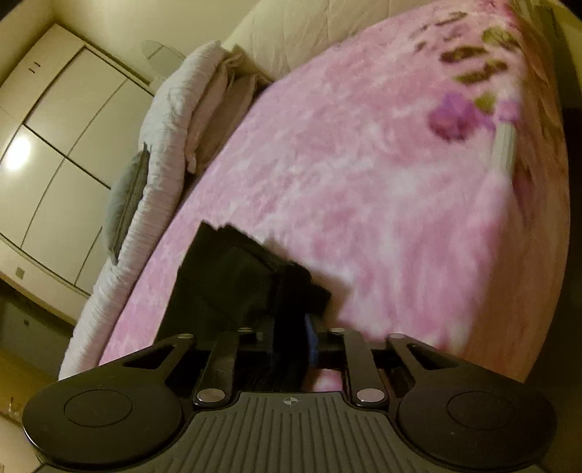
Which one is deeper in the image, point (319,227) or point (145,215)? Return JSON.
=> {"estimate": "point (145,215)"}
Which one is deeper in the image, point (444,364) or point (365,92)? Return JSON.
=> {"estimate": "point (365,92)"}
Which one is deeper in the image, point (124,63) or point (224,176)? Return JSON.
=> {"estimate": "point (124,63)"}
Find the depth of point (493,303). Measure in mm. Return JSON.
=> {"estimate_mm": 109}
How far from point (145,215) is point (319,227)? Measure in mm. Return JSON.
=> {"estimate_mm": 682}
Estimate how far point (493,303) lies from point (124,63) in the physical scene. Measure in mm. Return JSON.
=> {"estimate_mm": 2501}
